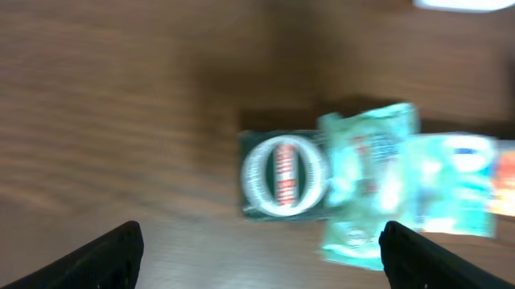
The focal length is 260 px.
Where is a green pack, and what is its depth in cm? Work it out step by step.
Position in the image: (285, 168)
Endpoints: (284, 131), (284, 220)
Size in the image = 220 − 131 = 89 px
Actual size ≈ 6.2 cm
Distance = focal length × actual size ÷ size in the image = 260 × 6.2 ÷ 89 = 18.1 cm
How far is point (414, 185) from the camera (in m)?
0.183
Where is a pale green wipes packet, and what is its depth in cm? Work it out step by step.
Position in the image: (371, 197)
Endpoints: (368, 110), (371, 269)
Size in the image = √((371 − 368)² + (269 − 110)²) = 159 px
Actual size ≈ 11.2 cm
Distance = focal length × actual size ÷ size in the image = 260 × 11.2 ÷ 159 = 18.3 cm
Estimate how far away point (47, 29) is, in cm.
19.8
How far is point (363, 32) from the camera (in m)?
0.218
